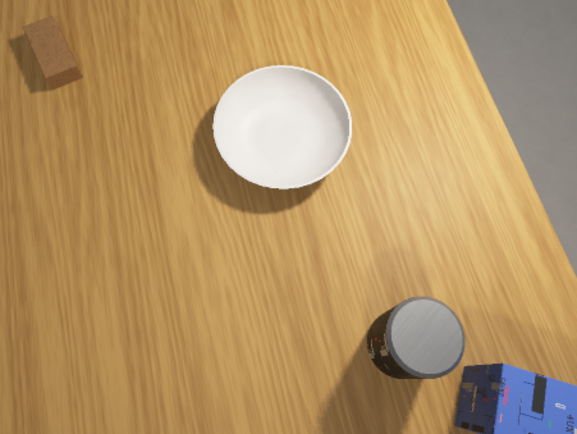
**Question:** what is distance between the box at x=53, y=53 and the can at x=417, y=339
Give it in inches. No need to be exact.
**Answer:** 22

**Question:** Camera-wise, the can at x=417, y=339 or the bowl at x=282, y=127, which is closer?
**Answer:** can

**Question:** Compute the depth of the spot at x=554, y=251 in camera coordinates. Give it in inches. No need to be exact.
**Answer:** 24

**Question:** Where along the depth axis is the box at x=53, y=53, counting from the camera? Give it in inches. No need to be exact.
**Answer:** 25

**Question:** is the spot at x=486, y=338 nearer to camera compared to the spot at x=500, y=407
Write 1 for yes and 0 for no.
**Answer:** 0

